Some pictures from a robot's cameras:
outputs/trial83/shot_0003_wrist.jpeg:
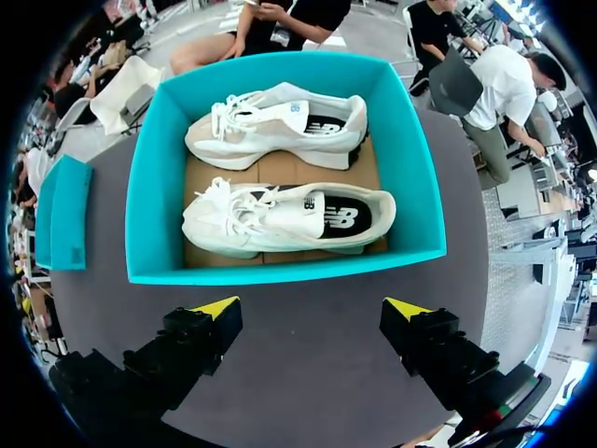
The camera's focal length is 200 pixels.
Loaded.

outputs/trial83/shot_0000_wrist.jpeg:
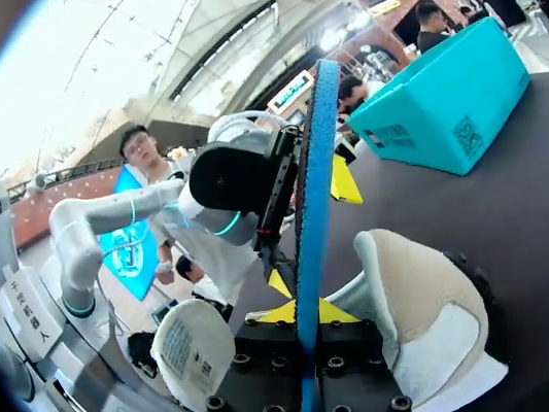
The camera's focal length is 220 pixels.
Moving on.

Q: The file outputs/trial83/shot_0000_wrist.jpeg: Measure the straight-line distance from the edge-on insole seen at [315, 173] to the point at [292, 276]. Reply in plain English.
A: Straight-line distance, the edge-on insole seen at [315, 173] to the point at [292, 276]: 12.7 cm.
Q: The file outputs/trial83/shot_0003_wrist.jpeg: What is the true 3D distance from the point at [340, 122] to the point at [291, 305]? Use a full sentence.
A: distance from the point at [340, 122] to the point at [291, 305] is roughly 30.3 cm
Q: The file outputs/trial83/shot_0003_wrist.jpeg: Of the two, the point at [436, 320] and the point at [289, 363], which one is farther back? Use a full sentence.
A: Comparing the point at [436, 320] with the point at [289, 363], the object at greater depth is the point at [289, 363].
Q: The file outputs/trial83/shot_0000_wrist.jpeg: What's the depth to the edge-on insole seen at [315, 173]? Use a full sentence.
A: The estimated depth of the edge-on insole seen at [315, 173] from the camera is 6.4 cm.
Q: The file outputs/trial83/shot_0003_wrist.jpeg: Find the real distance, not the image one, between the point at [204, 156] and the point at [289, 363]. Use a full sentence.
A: The real-world distance between the point at [204, 156] and the point at [289, 363] is approximately 37.8 cm.
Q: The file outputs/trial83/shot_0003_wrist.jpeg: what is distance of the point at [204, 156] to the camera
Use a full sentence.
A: From where the picture was taken, the point at [204, 156] is about 26.5 cm away.
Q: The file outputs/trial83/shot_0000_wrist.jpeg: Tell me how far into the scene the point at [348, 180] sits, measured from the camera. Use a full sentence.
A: Looking through the camera, the point at [348, 180] is about 13.3 cm away.
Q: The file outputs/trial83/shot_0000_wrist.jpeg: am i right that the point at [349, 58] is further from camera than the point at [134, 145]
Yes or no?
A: Yes
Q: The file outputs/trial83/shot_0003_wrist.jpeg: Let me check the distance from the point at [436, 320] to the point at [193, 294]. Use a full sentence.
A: The point at [436, 320] and the point at [193, 294] are 35.0 cm apart.
